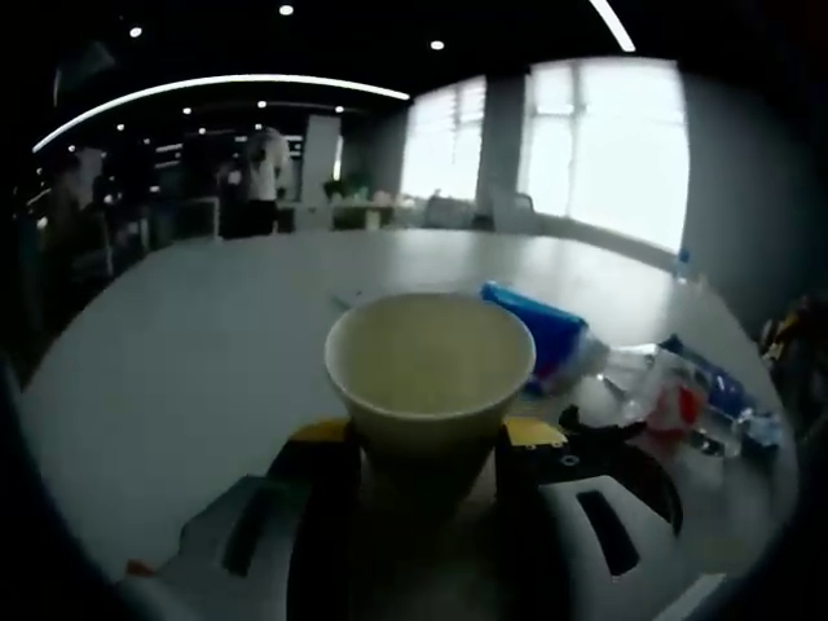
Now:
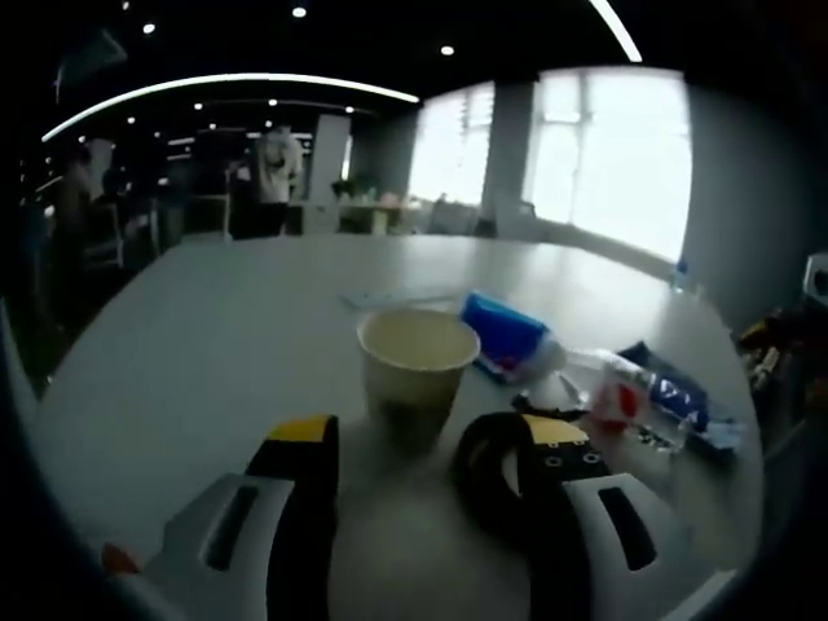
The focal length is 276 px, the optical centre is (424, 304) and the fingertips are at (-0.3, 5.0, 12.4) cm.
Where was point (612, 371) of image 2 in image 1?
[668, 371]
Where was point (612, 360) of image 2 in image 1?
[666, 357]
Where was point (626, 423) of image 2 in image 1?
[686, 430]
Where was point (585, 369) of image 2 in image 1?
[629, 368]
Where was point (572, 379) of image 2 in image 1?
[618, 382]
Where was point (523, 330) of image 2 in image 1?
[558, 326]
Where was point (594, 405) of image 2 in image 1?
[650, 412]
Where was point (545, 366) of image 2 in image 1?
[585, 368]
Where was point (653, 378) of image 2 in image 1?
[709, 376]
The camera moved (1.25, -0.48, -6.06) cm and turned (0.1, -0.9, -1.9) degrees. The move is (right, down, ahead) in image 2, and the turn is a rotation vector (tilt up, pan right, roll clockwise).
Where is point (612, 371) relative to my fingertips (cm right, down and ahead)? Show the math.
Match in image 1: (668, 371)
Lens distortion: too large to triangulate
Depth ≈ 19.0 cm
Right of the camera ≈ 16.0 cm
Down from the camera ≈ 5.7 cm
Offset = (right, down, depth) - fingertips = (16.0, 5.7, 19.0) - (-0.3, 5.0, 12.4) = (16.3, 0.7, 6.6) cm
Is that point where the fingertips would close? no
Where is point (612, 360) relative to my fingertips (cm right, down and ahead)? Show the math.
Match in image 1: (666, 357)
Lens distortion: too large to triangulate
Depth ≈ 20.4 cm
Right of the camera ≈ 17.0 cm
Down from the camera ≈ 5.1 cm
Offset = (right, down, depth) - fingertips = (17.0, 5.1, 20.4) - (-0.3, 5.0, 12.4) = (17.3, 0.1, 8.0) cm
Is that point where the fingertips would close? no
